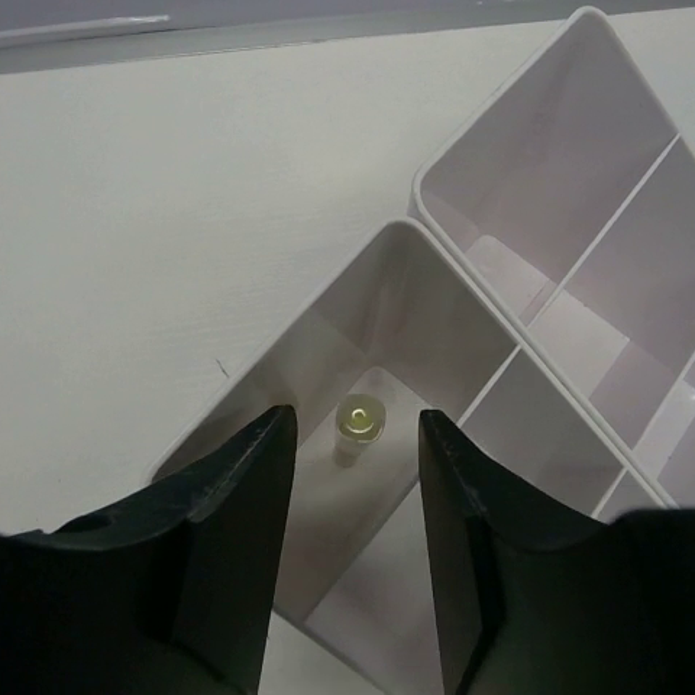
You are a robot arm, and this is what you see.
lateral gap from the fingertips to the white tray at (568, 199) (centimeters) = 8.4 to the right
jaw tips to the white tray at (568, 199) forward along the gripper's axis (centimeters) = 11.9
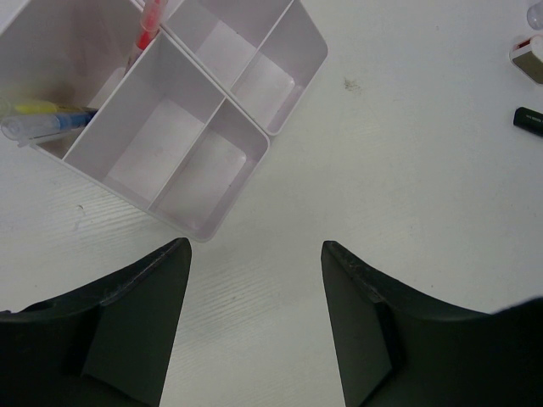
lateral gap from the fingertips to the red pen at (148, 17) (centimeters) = 5.9 to the left
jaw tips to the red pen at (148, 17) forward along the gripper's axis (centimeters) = 10.6
